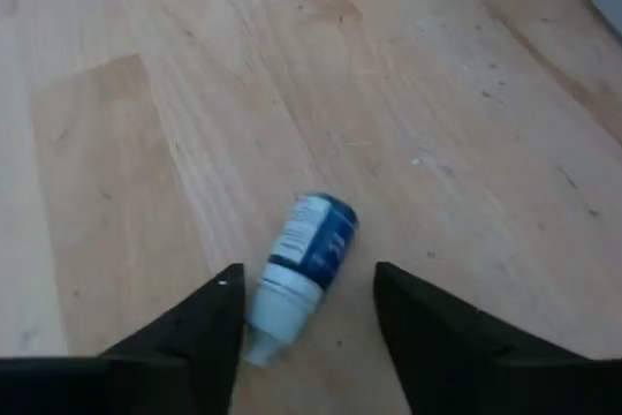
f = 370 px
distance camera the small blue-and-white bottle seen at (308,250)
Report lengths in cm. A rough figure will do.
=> approx. 9 cm
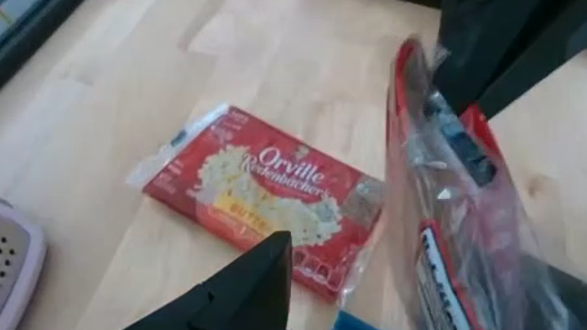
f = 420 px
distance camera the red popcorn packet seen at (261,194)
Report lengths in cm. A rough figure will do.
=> approx. 31 cm
